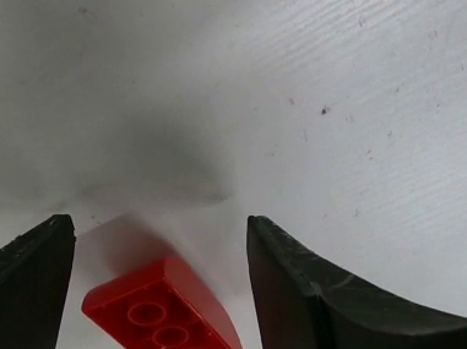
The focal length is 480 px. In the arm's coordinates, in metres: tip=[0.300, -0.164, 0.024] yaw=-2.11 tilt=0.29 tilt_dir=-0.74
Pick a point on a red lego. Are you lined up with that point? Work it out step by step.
Red lego: pixel (159, 310)
Spot straight below the gripper: (155, 203)
Offset right in the picture ≈ 0.000 m
Offset up in the picture ≈ -0.031 m
Picture right, in the arm's axes = (cos(yaw), sin(yaw)) = (cos(-2.11), sin(-2.11)) = (-0.513, -0.858)
Picture up, in the arm's axes = (-sin(yaw), cos(yaw)) = (0.858, -0.513)
Move = offset right × picture right + offset up × picture up = 0.000 × (-0.513, -0.858) + (-0.031) × (0.858, -0.513) = (-0.027, 0.016) m
Goal = tip + move = (0.300, -0.164) + (-0.027, 0.016) = (0.273, -0.148) m
Length of the move = √((-0.027)² + 0.016²) = 0.031 m
Lined up (within 0.02 m)? 0.031 ≥ 0.02, so no
